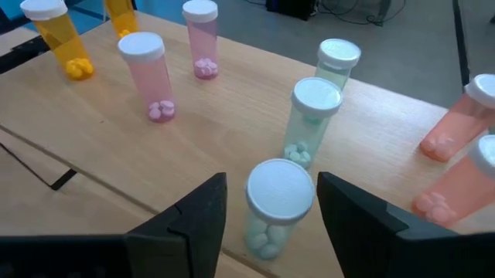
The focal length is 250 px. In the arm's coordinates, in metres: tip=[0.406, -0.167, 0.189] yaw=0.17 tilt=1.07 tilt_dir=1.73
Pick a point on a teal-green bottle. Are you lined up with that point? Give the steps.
Teal-green bottle: at (277, 202)
Where the gripper would land, going straight down: (277, 181)
Offset right in the image ≈ -0.002 m
Offset up in the image ≈ -0.016 m
Image right, in the arm's axes = (cos(yaw), sin(yaw)) = (cos(0.17), sin(0.17)) = (0.986, 0.169)
Image up, in the arm's axes = (-sin(yaw), cos(yaw)) = (-0.169, 0.986)
Move = offset right × image right + offset up × image up = -0.002 × (0.986, 0.169) + (-0.016) × (-0.169, 0.986) = (0.001, -0.016) m
Goal = tip + move = (0.406, -0.167) + (0.001, -0.016) = (0.407, -0.183) m
Distance to move = √(0.001² + (-0.016)²) = 0.016 m
Lined up (within 0.02 m)? 0.016 < 0.02, so yes
